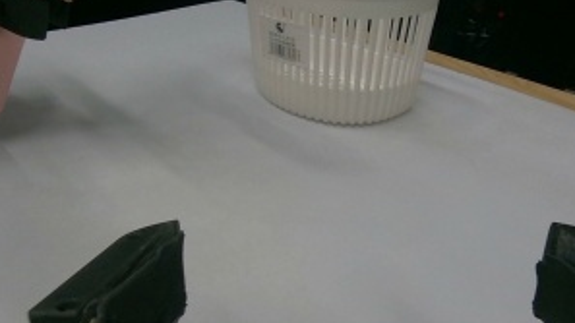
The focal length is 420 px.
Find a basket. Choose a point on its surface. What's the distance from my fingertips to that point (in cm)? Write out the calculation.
Where the fingertips would meet: pixel (350, 244), depth ≈ 11.2 cm
Basket: pixel (343, 47), depth ≈ 29.5 cm
Ahead = object depth − fingertip depth = 29.5 − 11.2 = 18.3 cm
Right of the fingertips ≈ 1.0 cm
Down from the fingertips ≈ -12.8 cm
Distance = √(ahead² + right² + down²) = √(18.3² + 1.0² + (-12.8)²) = 22.4 cm
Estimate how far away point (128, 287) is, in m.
0.069
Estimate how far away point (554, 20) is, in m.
1.565
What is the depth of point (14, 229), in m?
0.233
